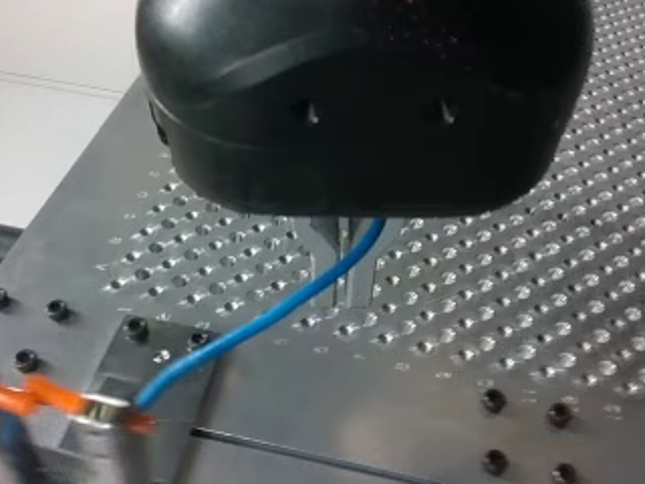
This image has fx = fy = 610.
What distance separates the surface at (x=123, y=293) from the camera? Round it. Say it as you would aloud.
thirty-one centimetres
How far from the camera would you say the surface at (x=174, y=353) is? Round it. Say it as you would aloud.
twenty-eight centimetres
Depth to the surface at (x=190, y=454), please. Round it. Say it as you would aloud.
twenty-five centimetres
